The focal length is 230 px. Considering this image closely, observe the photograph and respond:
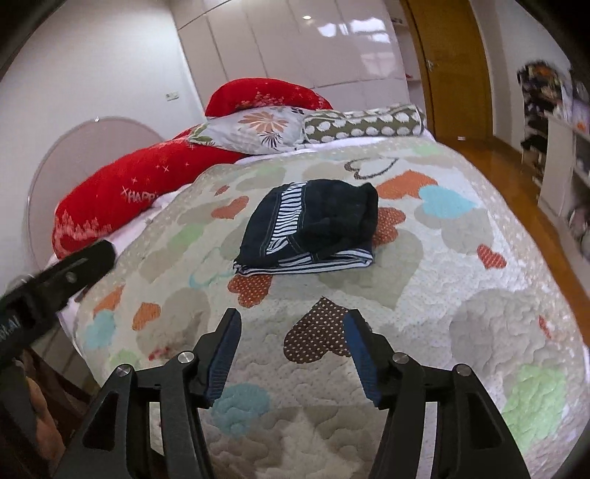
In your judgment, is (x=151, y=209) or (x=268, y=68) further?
(x=268, y=68)

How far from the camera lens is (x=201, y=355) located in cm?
7.7

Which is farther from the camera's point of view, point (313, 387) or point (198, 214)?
point (198, 214)

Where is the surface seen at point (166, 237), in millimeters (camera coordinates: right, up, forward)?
(-283, 37, 459)

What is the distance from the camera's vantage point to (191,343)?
221mm

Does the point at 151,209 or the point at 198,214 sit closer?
the point at 198,214

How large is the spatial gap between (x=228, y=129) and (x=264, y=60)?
1619 millimetres

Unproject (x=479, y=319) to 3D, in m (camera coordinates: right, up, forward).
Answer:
(0.172, -0.059, 0.147)

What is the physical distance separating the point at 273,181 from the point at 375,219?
0.32m

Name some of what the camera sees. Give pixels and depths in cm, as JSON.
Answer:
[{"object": "quilt", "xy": [424, 280], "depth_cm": 20.1}]

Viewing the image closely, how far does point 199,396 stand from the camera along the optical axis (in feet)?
0.20

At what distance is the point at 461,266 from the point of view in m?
0.20

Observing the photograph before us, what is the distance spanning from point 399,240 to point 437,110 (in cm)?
272.0

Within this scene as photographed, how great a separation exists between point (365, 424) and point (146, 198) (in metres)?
0.89

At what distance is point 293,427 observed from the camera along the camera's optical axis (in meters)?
0.13

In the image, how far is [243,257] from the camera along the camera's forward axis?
10.42 inches

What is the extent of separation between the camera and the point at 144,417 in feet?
0.17

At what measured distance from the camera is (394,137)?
0.56 meters
